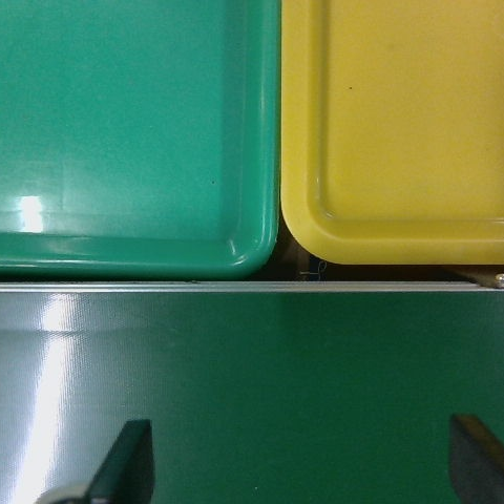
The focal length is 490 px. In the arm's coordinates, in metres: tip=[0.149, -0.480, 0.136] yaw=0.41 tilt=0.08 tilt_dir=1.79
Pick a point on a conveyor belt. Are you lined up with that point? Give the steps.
Conveyor belt: pixel (260, 356)
Where the gripper would land: (285, 369)
Gap right in the image: about -0.012 m
Gap up in the image: about 0.006 m
Image right, in the arm's axes = (cos(yaw), sin(yaw)) = (cos(0.41), sin(0.41)) = (0.917, 0.399)
Image up, in the arm's axes = (-sin(yaw), cos(yaw)) = (-0.399, 0.917)
Move = gap right * image right + gap up * image up = -0.012 * (0.917, 0.399) + 0.006 * (-0.399, 0.917) = (-0.013, 0.001) m
New position = tip + move = (0.149, -0.480) + (-0.013, 0.001) = (0.136, -0.479) m
Distance to move = sqrt((-0.013)^2 + 0.001^2) = 0.013 m
Lined up (within 0.02 m)? 0.013 < 0.02, so yes
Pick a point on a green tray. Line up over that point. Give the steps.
Green tray: pixel (92, 104)
Where the gripper would land: (285, 369)
Gap right in the image: about -0.105 m
Gap up in the image: about 0.142 m
Image right, in the arm's axes = (cos(yaw), sin(yaw)) = (cos(0.41), sin(0.41)) = (0.917, 0.399)
Image up, in the arm's axes = (-sin(yaw), cos(yaw)) = (-0.399, 0.917)
Move = gap right * image right + gap up * image up = -0.105 * (0.917, 0.399) + 0.142 * (-0.399, 0.917) = (-0.153, 0.088) m
New position = tip + move = (0.149, -0.480) + (-0.153, 0.088) = (-0.004, -0.392) m
Distance to move = sqrt((-0.153)^2 + 0.088^2) = 0.177 m
Lined up to begin with (within 0.02 m)? 0.177 >= 0.02, so no
